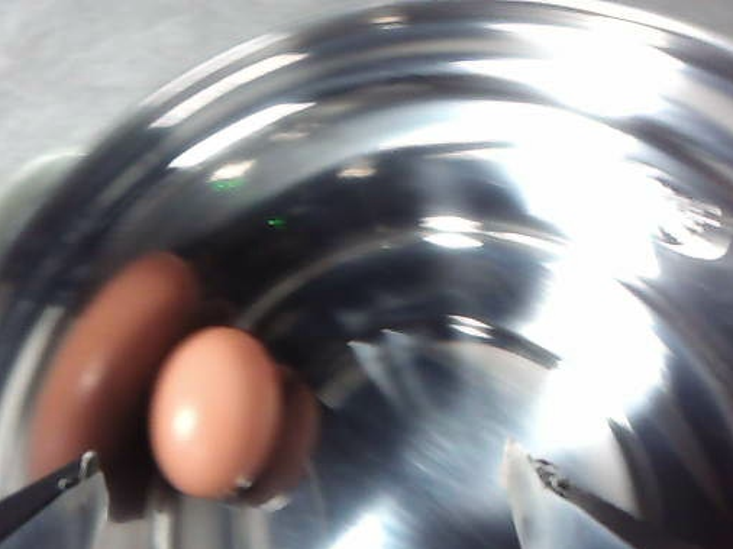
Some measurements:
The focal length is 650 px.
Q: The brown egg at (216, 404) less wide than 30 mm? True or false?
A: False.
